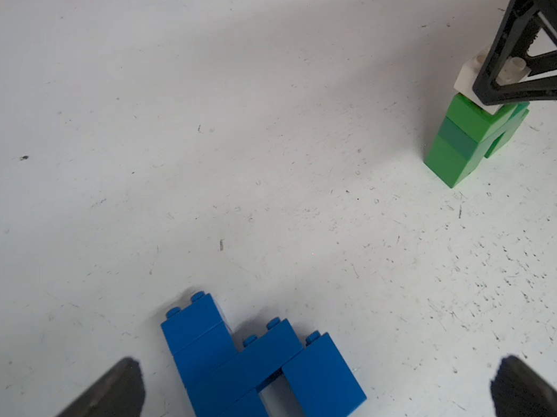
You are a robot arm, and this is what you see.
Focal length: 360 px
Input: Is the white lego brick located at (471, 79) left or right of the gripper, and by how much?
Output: Roughly 0.101 metres to the right for the white lego brick located at (471, 79).
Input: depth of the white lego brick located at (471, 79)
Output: 0.233 metres.
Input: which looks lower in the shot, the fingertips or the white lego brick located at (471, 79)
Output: The fingertips are lower in the shot.
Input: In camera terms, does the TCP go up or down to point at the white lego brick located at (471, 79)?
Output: Up, in its own frame.
